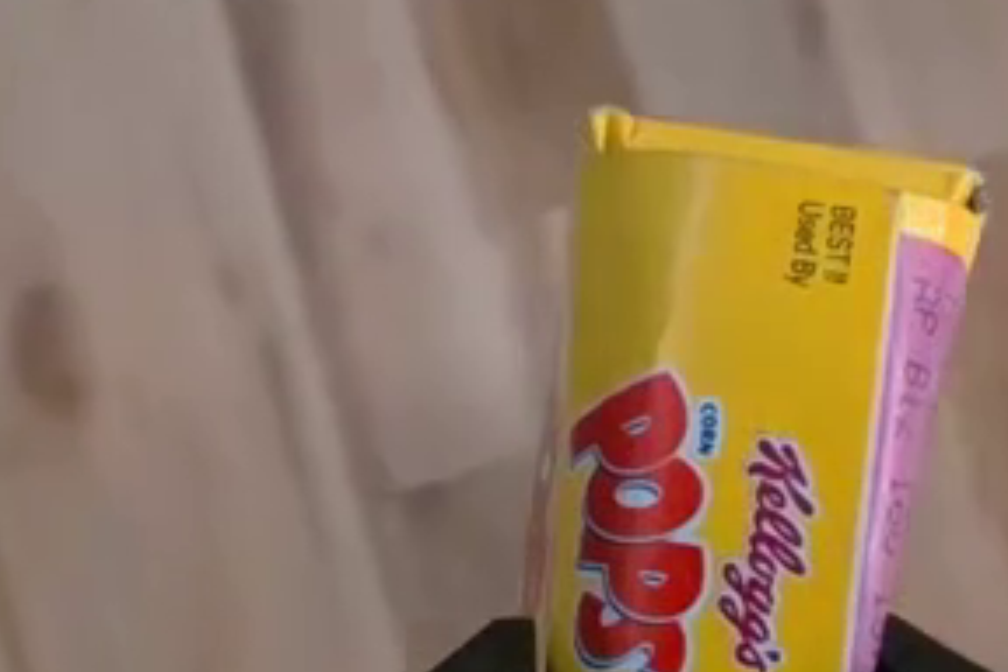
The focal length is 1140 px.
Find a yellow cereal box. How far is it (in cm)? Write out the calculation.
Position in the image: (771, 253)
Edges: (544, 524), (890, 571)
Size in pixels = sqrt((890 - 544)**2 + (571 - 524)**2) = 349 px
Real size ~ 2.9 cm
Distance = focal length * real size / size in pixels = 1140 * 2.9 / 349 = 9.5 cm
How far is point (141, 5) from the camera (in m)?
0.27
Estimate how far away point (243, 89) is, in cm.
26.8
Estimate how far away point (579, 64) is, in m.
0.26
